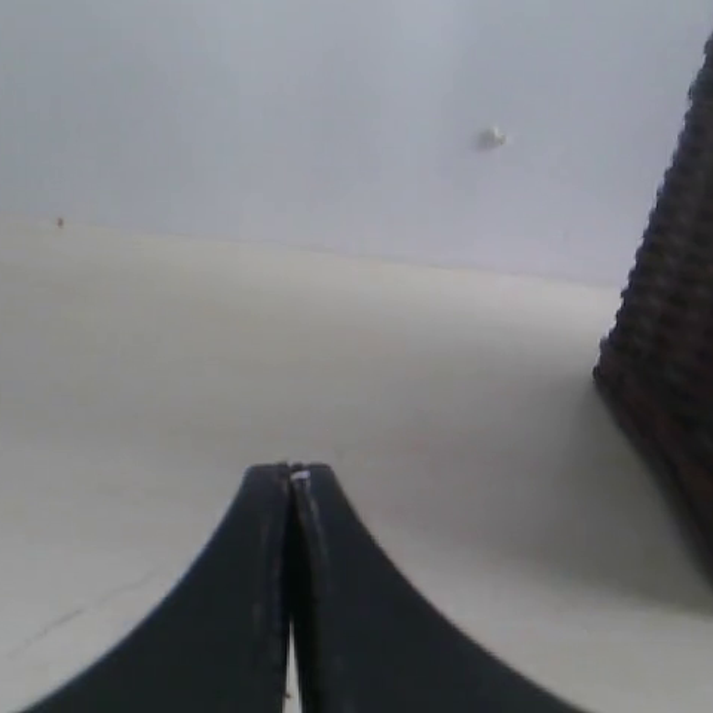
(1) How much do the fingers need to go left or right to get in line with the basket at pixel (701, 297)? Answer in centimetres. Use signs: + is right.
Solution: 23.6
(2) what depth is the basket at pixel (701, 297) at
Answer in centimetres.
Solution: 42.0
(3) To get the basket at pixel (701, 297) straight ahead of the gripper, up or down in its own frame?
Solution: down
